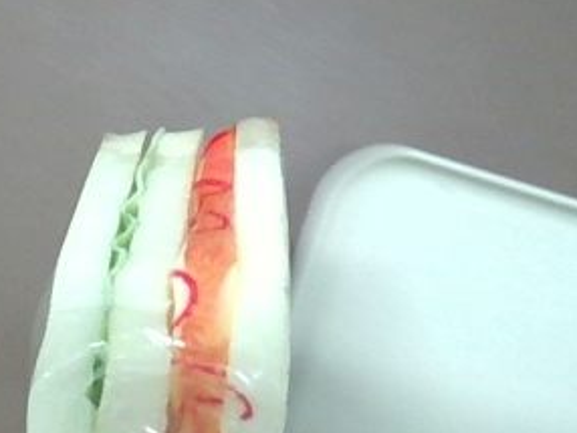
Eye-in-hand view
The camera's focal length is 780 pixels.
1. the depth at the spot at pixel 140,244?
around 6.6 inches
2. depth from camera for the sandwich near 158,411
around 5.4 inches
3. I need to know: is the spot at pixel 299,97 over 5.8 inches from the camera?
yep
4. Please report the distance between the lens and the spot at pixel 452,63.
around 14.1 inches
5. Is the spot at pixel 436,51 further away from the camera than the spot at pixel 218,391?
yep
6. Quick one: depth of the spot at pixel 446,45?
around 14.1 inches
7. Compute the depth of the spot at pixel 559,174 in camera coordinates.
around 14.1 inches
